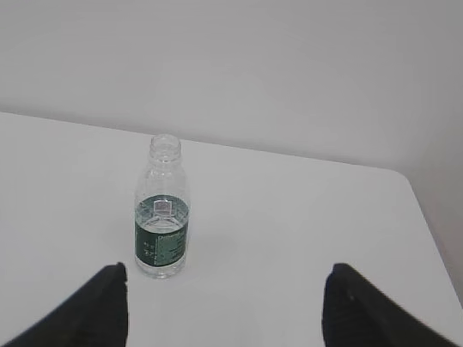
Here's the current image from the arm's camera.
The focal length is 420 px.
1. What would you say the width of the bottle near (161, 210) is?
The bottle near (161, 210): about 5.4 centimetres.
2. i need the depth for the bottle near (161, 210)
It's roughly 42.2 centimetres from the lens.
